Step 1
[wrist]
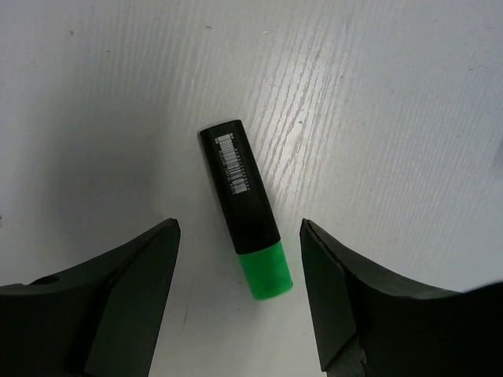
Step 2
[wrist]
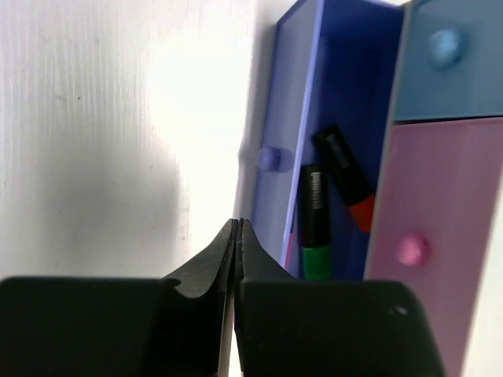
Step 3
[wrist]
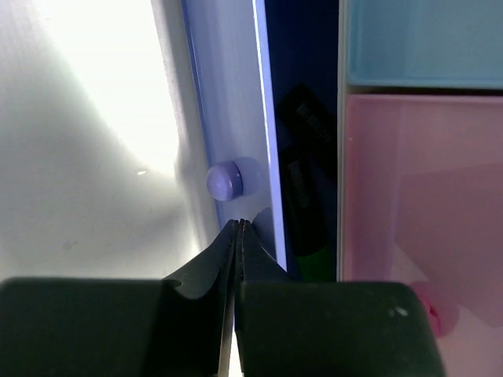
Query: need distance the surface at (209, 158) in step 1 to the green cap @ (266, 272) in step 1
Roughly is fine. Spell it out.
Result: Seven centimetres
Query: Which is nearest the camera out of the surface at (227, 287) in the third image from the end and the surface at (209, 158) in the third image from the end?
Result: The surface at (209, 158) in the third image from the end
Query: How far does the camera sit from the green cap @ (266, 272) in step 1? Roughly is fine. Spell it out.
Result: Eighteen centimetres
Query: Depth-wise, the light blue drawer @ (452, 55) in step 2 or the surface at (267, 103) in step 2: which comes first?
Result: The light blue drawer @ (452, 55) in step 2
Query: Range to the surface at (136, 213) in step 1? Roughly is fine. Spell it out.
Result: Eighteen centimetres
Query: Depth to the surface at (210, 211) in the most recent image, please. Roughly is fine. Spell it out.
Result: Nineteen centimetres
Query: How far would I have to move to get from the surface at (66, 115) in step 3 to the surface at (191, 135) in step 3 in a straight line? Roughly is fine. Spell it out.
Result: Six centimetres
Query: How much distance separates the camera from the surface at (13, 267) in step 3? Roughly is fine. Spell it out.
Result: Fifteen centimetres
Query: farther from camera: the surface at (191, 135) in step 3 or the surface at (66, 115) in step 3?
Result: The surface at (191, 135) in step 3
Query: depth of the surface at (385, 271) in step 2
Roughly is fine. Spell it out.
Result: Nineteen centimetres
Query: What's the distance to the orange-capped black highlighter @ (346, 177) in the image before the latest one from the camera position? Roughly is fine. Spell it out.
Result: Twenty-seven centimetres
